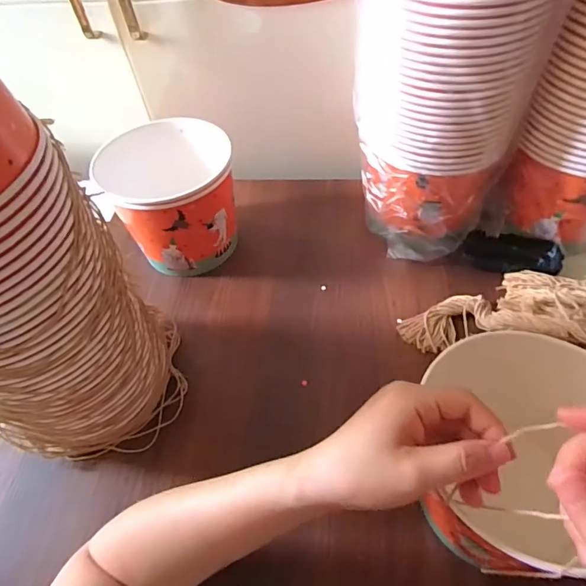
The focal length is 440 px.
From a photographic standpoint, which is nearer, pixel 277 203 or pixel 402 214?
pixel 402 214

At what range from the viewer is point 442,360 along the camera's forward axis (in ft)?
1.108

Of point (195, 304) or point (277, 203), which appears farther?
point (277, 203)

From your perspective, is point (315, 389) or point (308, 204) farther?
point (308, 204)

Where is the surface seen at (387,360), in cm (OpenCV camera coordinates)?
(10.6, 7.6, 49.6)

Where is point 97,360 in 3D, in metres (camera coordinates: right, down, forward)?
(-0.169, 0.058, 0.381)

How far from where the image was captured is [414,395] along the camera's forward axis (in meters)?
0.243

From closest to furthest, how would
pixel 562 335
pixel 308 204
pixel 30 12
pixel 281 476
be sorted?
pixel 281 476, pixel 562 335, pixel 30 12, pixel 308 204

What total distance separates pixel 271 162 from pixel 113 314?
1.746 feet

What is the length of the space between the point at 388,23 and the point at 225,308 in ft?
1.161

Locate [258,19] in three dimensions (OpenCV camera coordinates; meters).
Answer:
(-0.054, -0.425, 0.685)

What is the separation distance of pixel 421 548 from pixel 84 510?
1.021 feet

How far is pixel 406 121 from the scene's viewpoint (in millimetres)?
448

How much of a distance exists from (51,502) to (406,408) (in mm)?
369

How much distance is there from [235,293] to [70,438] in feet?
0.808

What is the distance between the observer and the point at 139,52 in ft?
1.975

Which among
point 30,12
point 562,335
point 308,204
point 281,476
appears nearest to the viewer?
point 281,476

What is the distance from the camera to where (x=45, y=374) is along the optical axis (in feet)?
1.154

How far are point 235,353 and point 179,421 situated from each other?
0.313 feet

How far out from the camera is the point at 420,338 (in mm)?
502

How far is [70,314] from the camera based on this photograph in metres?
0.336

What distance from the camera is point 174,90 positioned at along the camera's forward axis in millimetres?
668

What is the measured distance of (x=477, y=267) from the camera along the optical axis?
0.566m
